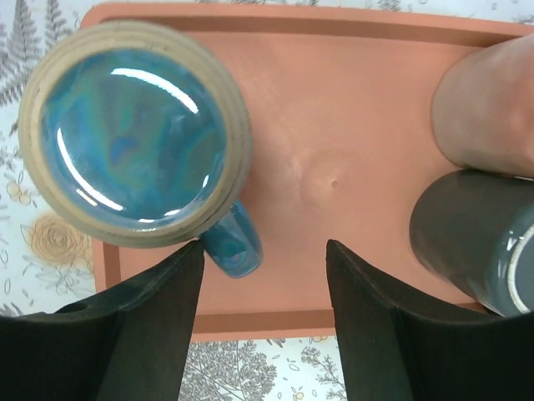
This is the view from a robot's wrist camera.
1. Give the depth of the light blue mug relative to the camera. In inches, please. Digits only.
4.5
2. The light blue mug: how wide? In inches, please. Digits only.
3.2
